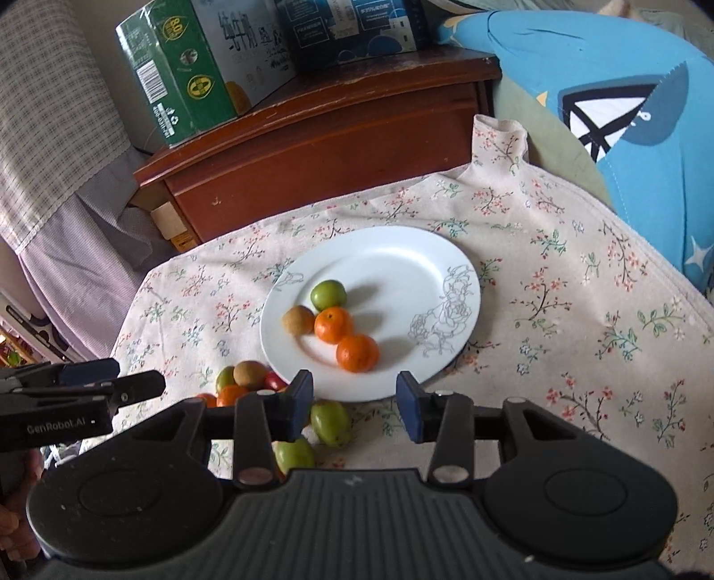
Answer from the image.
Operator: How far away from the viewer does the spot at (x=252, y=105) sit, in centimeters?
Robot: The spot at (x=252, y=105) sits about 35.8 cm away.
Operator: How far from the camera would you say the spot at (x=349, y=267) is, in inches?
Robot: It's roughly 13.7 in from the lens.
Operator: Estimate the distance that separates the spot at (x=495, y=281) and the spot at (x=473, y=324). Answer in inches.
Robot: 2.5 in
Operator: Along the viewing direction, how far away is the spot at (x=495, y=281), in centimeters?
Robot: About 28.5 cm.
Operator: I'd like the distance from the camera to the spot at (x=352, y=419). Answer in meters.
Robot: 0.237 m.
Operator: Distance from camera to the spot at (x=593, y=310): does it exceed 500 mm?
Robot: No.
